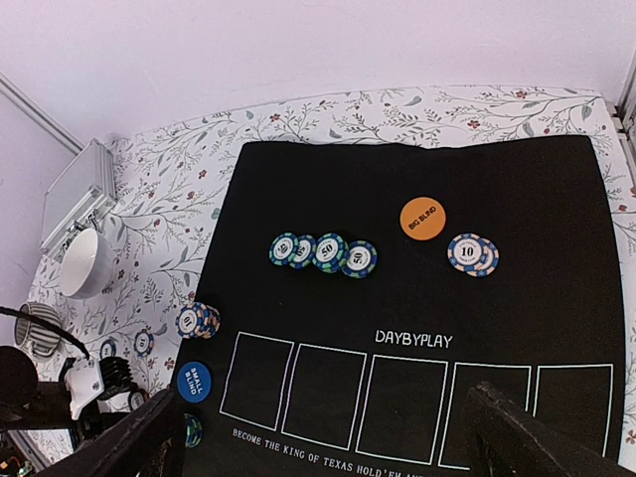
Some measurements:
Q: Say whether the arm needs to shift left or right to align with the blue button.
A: Left.
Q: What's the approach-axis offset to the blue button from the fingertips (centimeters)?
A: Roughly 18.7 centimeters.
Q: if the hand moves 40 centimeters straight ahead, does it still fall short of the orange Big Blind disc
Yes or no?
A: No.
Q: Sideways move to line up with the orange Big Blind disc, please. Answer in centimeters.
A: Right 10.8 centimeters.
